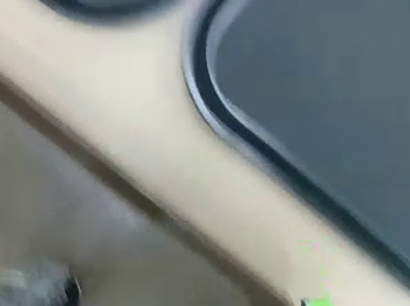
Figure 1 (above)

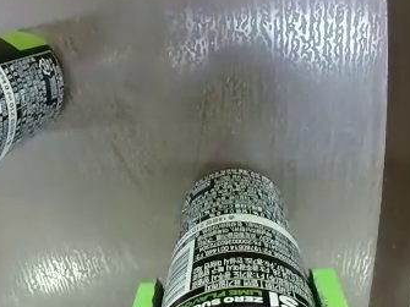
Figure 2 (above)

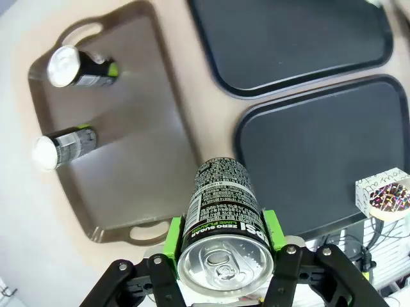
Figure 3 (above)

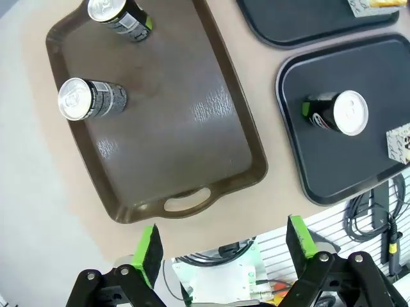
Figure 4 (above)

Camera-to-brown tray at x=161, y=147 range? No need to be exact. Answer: 0.37 metres
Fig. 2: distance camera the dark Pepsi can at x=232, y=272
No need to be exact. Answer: 0.12 metres
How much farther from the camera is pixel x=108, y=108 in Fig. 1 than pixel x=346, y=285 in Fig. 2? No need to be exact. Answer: 0.05 metres
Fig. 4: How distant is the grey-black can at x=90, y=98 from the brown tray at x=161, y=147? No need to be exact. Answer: 0.15 metres
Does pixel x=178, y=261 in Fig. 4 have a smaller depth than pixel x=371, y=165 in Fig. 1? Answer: no
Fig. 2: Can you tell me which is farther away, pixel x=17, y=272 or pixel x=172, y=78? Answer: pixel x=17, y=272
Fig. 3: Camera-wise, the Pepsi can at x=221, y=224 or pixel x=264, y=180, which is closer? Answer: the Pepsi can at x=221, y=224
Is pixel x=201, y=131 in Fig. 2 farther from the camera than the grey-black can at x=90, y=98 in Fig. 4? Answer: no
